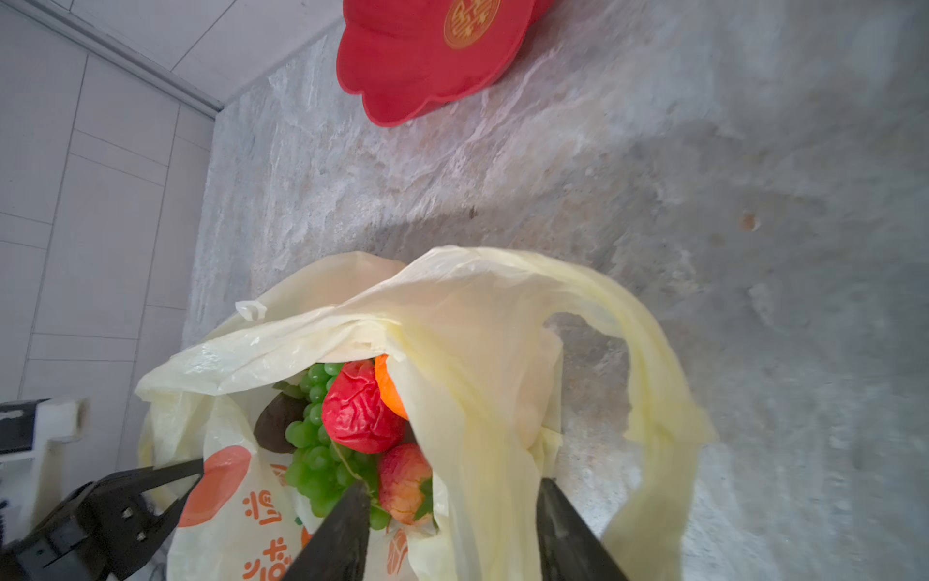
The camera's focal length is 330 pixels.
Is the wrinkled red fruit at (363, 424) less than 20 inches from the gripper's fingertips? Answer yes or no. Yes.
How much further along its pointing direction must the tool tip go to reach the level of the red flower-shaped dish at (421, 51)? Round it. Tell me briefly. 14 inches more.
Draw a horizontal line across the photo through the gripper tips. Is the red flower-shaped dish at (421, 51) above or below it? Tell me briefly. In the photo, the red flower-shaped dish at (421, 51) is above the gripper tips.
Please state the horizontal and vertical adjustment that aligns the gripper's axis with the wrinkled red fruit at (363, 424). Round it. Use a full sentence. It's 3 inches left and 4 inches down in the gripper's frame.
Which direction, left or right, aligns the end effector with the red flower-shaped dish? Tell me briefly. I'm going with left.
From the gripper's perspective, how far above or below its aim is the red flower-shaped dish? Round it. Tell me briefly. You need 6 inches up.
